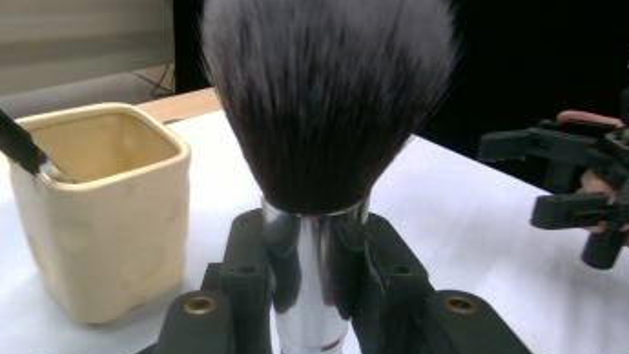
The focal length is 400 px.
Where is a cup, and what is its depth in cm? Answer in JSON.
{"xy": [104, 221], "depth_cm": 19.7}
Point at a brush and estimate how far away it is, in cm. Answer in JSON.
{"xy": [330, 66], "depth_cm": 5.8}
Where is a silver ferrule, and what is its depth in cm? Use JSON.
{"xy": [314, 243], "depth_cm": 8.0}
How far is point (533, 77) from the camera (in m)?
0.82
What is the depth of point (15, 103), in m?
1.45
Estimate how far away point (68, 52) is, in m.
1.41
